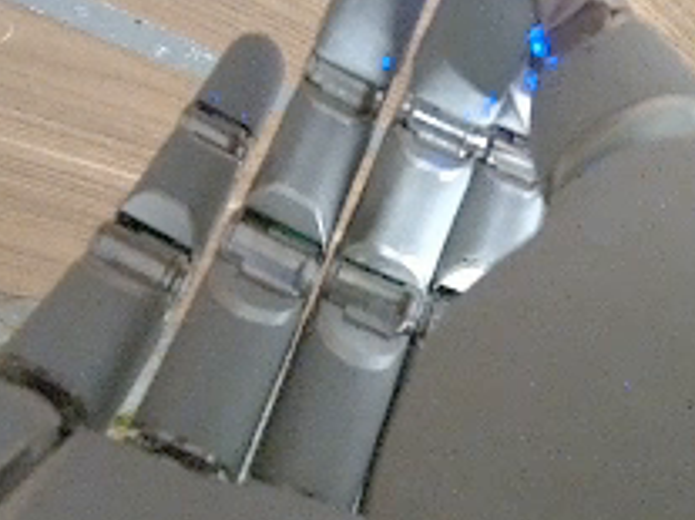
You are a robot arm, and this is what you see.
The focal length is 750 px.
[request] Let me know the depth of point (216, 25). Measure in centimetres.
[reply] Looking through the camera, point (216, 25) is about 32.8 cm away.
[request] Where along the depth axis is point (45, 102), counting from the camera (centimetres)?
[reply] Seen from the camera, point (45, 102) lies at a depth of 35.6 cm.
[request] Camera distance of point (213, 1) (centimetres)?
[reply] Point (213, 1) sits 31.6 cm from the camera.
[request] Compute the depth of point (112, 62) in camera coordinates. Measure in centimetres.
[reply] The picture puts point (112, 62) at a depth of 34.0 cm.
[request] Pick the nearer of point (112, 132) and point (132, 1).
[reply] When point (112, 132) and point (132, 1) are compared by distance to the camera, the closer is point (132, 1).
